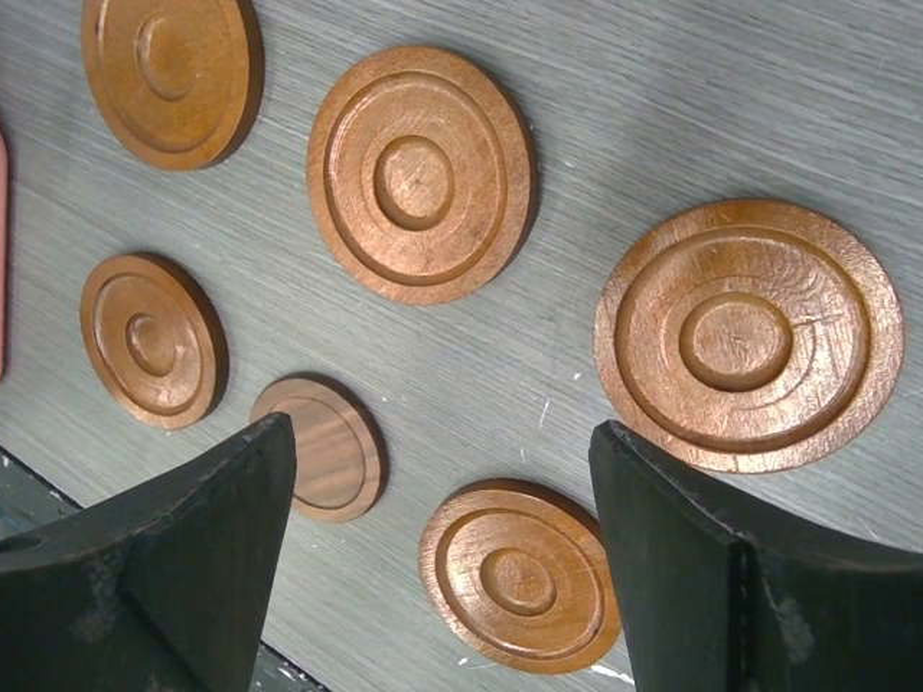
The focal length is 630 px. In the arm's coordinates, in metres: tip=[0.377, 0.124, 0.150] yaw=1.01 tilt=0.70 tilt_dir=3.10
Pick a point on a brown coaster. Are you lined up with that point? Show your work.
Brown coaster: at (747, 330)
Going straight down, the gripper lands at: (567, 313)
Error right in the image ≈ 0.072 m
Error up in the image ≈ 0.002 m
Image right, in the arm's axes = (cos(yaw), sin(yaw)) = (cos(1.01), sin(1.01)) = (0.532, 0.847)
Image up, in the arm's axes = (-sin(yaw), cos(yaw)) = (-0.847, 0.532)
Move = error right × image right + error up × image up = 0.072 × (0.532, 0.847) + 0.002 × (-0.847, 0.532) = (0.037, 0.062) m
Goal = tip + move = (0.377, 0.124) + (0.037, 0.062) = (0.414, 0.186) m
Length of the move = √(0.037² + 0.062²) = 0.072 m
Lined up (within 0.02 m)? 0.072 ≥ 0.02, so no
